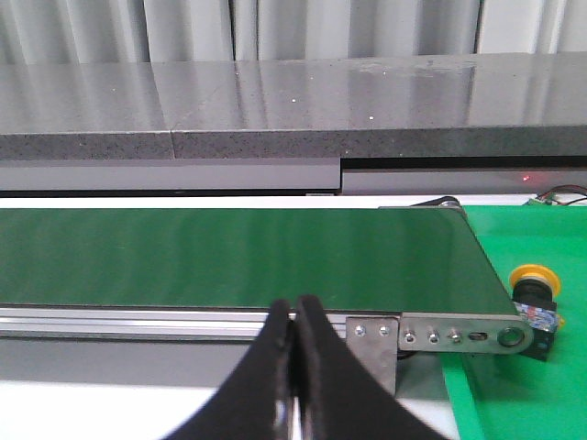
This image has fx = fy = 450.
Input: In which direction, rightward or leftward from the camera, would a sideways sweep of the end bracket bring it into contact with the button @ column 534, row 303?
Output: Rightward.
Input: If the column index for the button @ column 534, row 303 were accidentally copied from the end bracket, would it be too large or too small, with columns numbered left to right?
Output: Too small.
